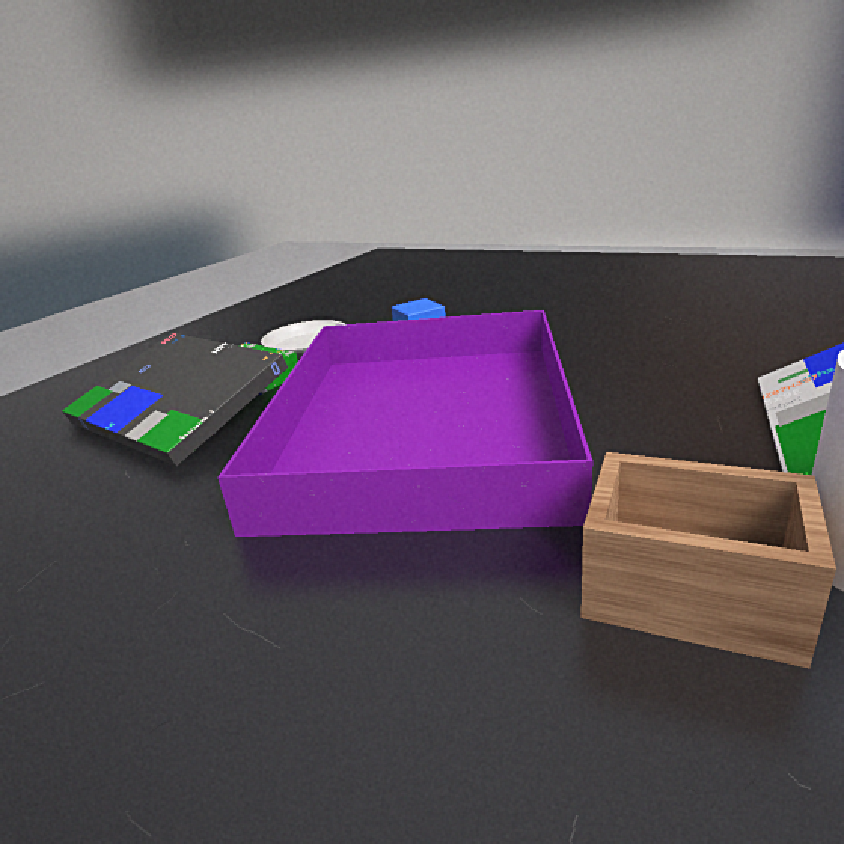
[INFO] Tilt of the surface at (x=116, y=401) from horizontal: 15 degrees
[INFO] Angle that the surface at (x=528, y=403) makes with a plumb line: 90 degrees
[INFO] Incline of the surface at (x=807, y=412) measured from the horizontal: 31 degrees
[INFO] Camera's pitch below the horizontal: 27 degrees
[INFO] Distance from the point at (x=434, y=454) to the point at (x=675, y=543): 18.8 centimeters
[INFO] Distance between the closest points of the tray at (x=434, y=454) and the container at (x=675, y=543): 0.8 centimeters
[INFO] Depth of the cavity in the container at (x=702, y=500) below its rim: 4.1 centimeters
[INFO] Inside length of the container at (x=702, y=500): 7.0 centimeters
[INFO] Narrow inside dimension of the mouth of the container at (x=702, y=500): 4.6 centimeters
